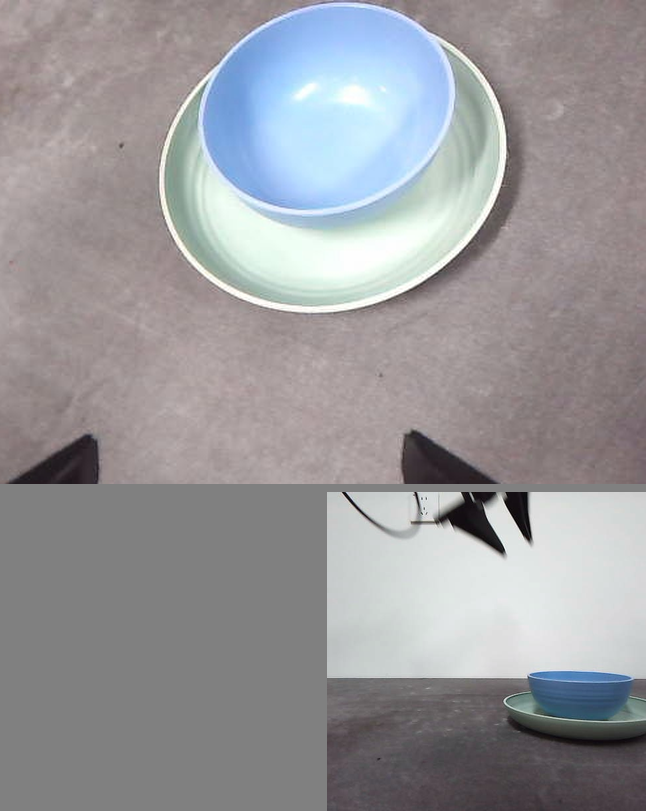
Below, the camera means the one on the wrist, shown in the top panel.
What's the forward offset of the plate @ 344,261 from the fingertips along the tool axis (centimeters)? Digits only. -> 22.5
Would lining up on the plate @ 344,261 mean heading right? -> yes
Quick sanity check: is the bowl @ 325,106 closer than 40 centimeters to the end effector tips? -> yes
